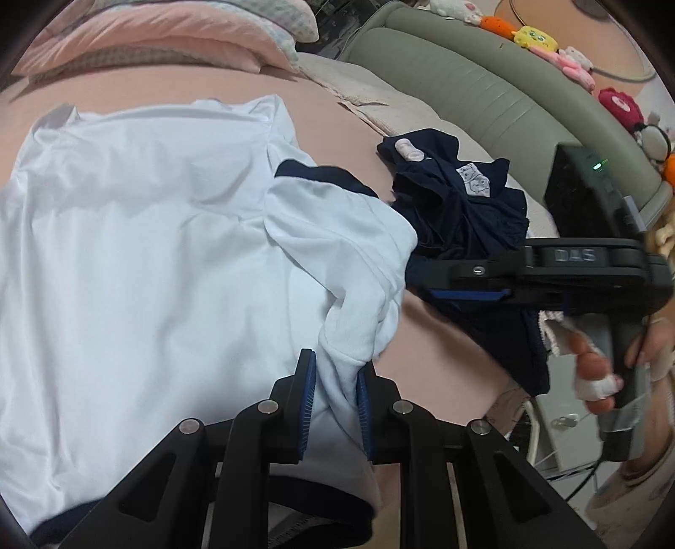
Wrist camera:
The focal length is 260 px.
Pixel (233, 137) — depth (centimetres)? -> Approx. 23 centimetres.
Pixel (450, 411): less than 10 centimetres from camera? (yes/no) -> No.
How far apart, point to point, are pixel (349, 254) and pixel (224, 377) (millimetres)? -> Approx. 96 millimetres.
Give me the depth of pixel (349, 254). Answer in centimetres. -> Approx. 15 centimetres.
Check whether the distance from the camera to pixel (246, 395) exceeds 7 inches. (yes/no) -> No.
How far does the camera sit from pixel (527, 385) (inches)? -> Approx. 8 inches.
